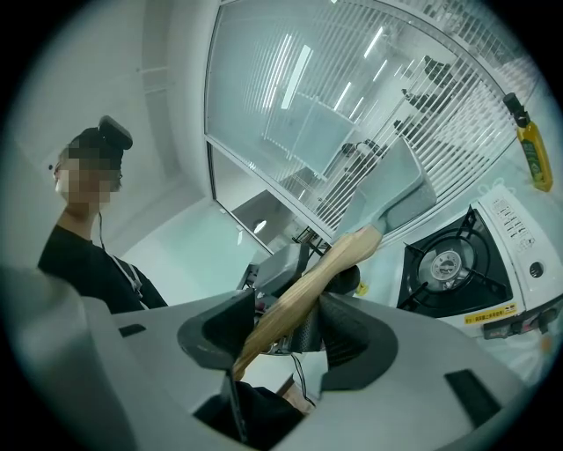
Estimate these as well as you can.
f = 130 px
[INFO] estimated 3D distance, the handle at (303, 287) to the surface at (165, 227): 1.989 m
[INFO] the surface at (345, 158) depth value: 0.532 m
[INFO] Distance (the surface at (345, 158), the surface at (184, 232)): 1.797 m
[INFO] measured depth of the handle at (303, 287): 0.087 m
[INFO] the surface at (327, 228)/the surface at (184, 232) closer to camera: the surface at (327, 228)
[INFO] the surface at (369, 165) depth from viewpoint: 0.480 m
